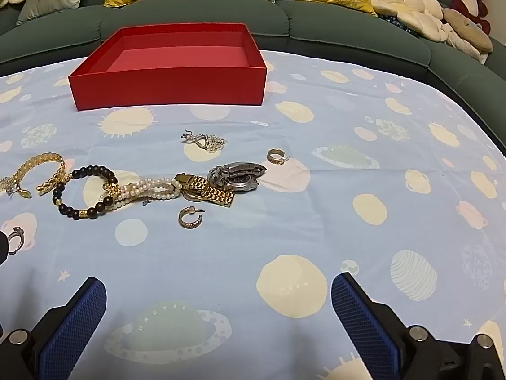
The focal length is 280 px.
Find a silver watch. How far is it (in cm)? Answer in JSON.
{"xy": [237, 175], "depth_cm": 22.5}
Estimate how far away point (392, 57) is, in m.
0.848
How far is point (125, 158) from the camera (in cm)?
24.9
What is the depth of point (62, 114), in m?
0.313
